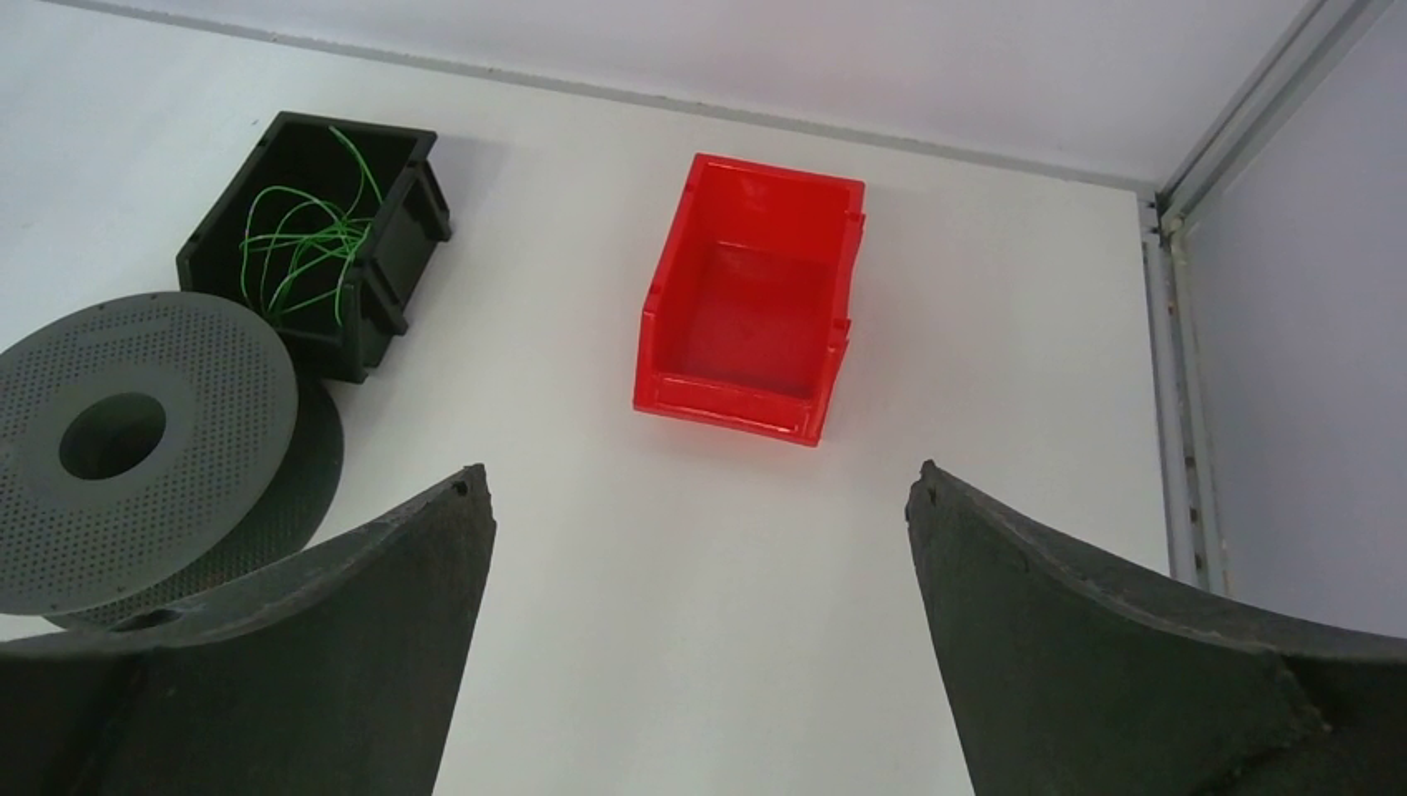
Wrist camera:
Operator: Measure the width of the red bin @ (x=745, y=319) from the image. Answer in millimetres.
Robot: I'd estimate 120 mm.
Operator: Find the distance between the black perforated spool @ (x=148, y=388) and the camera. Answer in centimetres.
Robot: I'd estimate 41.2 cm.
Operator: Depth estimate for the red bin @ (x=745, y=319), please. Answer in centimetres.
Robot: Depth: 51.8 cm.
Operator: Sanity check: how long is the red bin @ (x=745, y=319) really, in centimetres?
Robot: 18.1 cm end to end.
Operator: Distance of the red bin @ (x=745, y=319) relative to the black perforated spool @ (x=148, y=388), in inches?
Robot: The distance is about 14.6 in.
